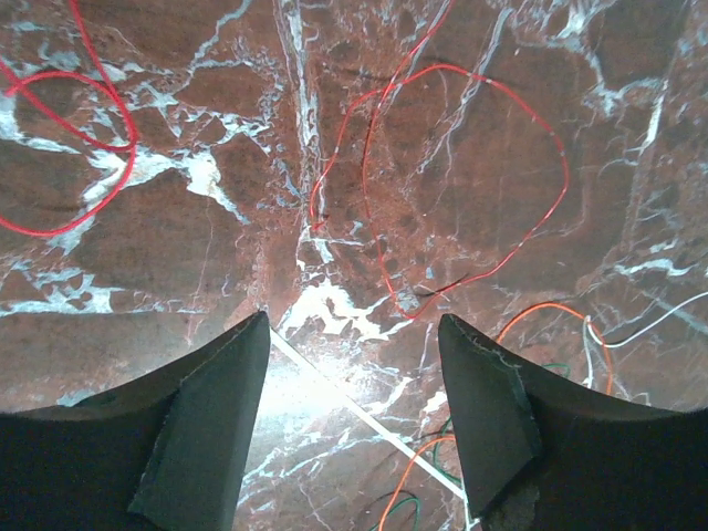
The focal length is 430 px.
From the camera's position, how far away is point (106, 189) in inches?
7.56

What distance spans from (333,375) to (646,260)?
29.9 centimetres

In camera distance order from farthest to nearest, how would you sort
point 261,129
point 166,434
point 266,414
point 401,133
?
point 266,414
point 401,133
point 261,129
point 166,434

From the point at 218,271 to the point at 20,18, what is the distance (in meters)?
0.127

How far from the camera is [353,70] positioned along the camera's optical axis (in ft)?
0.723

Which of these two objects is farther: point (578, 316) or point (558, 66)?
point (578, 316)

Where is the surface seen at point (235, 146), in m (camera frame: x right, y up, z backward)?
(-0.058, 0.058, -0.209)

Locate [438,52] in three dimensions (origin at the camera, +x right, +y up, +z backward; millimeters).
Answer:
(46, 118, -236)

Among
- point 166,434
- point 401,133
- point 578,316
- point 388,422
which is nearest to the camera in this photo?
point 166,434

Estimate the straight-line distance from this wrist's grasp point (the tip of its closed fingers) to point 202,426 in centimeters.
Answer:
6.8

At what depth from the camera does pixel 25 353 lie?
20.0cm

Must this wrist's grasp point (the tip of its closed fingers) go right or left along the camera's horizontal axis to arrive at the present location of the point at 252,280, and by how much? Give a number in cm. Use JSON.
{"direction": "left", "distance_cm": 4.9}

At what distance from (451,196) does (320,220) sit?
0.287ft

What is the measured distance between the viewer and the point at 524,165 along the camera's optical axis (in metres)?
0.287

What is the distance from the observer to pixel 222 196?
0.702ft

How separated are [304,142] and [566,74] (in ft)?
0.597

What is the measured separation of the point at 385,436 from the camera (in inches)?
12.37

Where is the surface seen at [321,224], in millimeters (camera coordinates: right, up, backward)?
(-19, 24, -240)

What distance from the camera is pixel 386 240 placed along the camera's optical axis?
0.261 m

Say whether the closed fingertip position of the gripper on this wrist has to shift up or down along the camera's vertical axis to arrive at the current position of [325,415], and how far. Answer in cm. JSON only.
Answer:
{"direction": "down", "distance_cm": 8.0}

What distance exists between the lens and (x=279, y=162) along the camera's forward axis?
22.0 centimetres

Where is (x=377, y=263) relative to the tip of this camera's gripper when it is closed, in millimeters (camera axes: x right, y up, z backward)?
(20, 20, -114)

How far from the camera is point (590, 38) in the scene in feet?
0.902

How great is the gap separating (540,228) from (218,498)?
28.2 centimetres

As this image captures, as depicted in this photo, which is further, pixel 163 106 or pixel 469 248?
pixel 469 248

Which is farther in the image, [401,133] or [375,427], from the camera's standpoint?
[375,427]

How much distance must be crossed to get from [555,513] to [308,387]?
215mm
